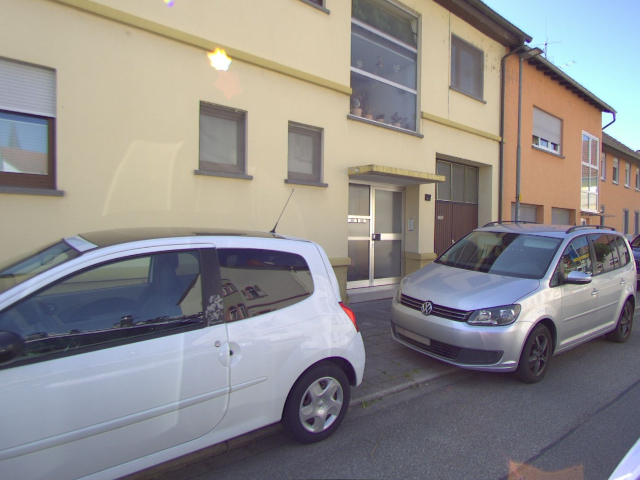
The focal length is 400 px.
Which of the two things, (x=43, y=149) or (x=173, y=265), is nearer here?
(x=173, y=265)

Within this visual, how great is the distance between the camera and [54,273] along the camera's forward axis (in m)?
2.06

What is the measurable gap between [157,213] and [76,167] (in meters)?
1.04

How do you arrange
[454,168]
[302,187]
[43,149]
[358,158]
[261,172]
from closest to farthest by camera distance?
[43,149] → [261,172] → [302,187] → [358,158] → [454,168]

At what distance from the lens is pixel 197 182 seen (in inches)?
228

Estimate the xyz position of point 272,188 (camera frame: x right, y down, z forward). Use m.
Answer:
(-0.77, -0.82, 6.55)

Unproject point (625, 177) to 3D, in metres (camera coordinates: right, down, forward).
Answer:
(17.68, -3.50, 22.08)

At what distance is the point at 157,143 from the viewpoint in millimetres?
5444

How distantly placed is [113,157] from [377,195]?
6.40m

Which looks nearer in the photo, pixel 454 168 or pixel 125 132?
pixel 125 132

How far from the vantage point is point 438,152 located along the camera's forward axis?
9444mm

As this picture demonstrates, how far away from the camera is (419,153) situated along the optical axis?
8.82 metres

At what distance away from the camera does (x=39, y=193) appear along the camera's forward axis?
15.4ft

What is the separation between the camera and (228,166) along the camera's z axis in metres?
6.17

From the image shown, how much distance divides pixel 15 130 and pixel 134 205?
4.72 feet

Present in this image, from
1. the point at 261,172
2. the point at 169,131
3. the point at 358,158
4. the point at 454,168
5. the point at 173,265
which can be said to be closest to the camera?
the point at 173,265

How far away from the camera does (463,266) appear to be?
4.85 m

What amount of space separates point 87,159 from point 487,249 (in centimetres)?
565

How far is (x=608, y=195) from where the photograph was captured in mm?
20338

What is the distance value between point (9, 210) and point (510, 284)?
5486mm

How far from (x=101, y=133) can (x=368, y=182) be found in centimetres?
504

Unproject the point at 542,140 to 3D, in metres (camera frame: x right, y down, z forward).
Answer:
(7.52, -3.22, 13.00)

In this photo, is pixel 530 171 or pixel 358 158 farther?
pixel 530 171
